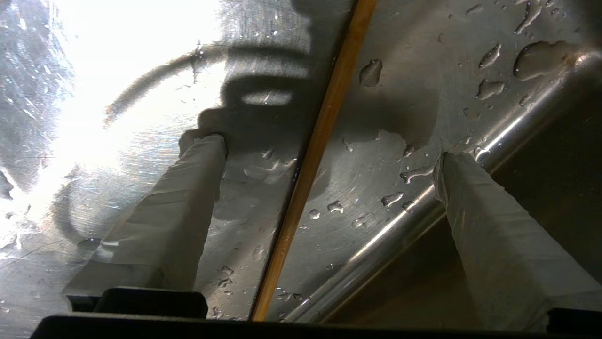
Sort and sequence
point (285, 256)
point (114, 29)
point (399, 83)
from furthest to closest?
point (285, 256)
point (399, 83)
point (114, 29)

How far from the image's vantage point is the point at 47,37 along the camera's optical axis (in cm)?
9.7

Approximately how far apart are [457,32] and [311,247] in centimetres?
12.0

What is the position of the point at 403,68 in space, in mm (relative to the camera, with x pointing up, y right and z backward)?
(42, 42, -125)

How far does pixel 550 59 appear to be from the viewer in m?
0.134

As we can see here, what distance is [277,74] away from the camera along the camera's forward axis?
11.6 cm

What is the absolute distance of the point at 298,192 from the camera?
144 millimetres

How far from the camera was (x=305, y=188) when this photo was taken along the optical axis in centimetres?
14.4

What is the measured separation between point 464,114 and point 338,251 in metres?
0.094

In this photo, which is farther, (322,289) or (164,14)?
(322,289)

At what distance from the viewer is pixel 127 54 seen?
0.104 meters

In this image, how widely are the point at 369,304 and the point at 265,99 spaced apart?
12.0cm

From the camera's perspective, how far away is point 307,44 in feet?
0.372

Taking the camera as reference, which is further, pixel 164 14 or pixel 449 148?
pixel 449 148

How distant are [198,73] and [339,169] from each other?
2.86 inches

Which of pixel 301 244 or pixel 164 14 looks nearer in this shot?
pixel 164 14

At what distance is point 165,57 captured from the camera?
0.348ft

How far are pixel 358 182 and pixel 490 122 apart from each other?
70 mm

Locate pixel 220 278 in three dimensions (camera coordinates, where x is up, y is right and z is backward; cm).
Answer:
(-5.7, -4.3, -16.1)

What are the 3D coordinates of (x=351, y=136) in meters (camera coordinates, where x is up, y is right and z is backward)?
(0.015, 0.022, -0.135)

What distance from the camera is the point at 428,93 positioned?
0.433 ft

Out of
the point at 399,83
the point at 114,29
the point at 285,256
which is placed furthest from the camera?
the point at 285,256

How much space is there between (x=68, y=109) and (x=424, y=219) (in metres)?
0.164
